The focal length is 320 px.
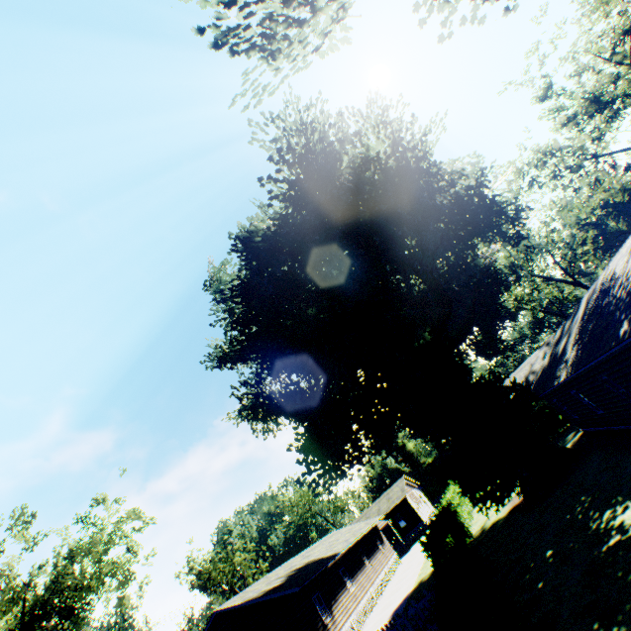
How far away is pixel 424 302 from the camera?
2676 centimetres

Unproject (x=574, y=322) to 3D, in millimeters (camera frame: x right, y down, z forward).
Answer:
(15064, 378, 18544)

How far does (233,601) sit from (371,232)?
2622 centimetres

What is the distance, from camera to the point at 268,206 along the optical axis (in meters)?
15.6

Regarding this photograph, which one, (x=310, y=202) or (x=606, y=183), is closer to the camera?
(x=310, y=202)

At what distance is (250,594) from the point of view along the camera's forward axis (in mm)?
21813

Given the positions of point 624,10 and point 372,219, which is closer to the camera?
point 372,219

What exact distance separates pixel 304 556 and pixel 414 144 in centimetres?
3351

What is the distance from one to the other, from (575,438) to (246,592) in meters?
26.3

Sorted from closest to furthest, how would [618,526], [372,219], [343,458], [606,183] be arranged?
[618,526] < [372,219] < [343,458] < [606,183]

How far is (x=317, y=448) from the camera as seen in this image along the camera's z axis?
25749mm

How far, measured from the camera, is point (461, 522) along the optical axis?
2154 cm

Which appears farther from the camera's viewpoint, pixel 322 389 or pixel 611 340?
pixel 322 389

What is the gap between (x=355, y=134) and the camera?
710 inches

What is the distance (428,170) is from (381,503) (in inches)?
1884

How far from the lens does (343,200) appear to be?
2018cm

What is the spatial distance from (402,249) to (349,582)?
2848cm

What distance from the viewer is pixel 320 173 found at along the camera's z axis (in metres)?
15.3

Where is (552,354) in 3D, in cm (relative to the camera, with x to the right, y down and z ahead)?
(1632, 264, 2194)

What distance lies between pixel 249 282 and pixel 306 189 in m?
10.6

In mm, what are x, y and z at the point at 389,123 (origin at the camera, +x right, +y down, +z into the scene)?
(4256, -11100, 18279)

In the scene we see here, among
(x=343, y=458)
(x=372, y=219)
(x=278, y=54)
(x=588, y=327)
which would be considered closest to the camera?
(x=278, y=54)

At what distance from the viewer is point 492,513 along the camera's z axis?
22.6 metres
